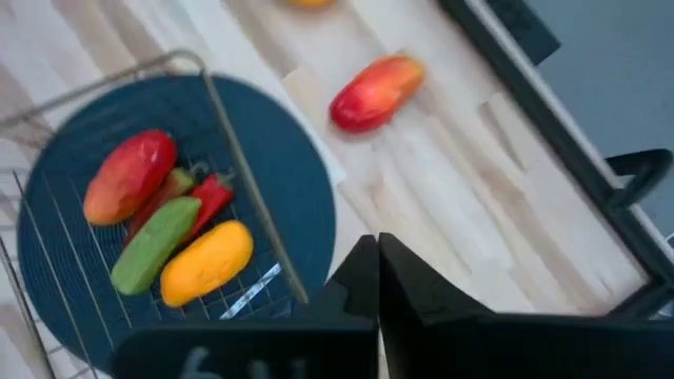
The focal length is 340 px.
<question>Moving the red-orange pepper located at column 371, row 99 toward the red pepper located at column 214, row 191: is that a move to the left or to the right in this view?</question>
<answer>left</answer>
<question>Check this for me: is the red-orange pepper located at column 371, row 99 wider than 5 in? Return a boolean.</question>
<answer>false</answer>
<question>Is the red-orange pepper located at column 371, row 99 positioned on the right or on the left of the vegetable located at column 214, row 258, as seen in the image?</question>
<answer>right</answer>
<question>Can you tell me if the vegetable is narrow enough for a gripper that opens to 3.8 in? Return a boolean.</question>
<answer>true</answer>
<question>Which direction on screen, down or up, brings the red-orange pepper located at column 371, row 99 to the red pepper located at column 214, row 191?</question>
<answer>down</answer>
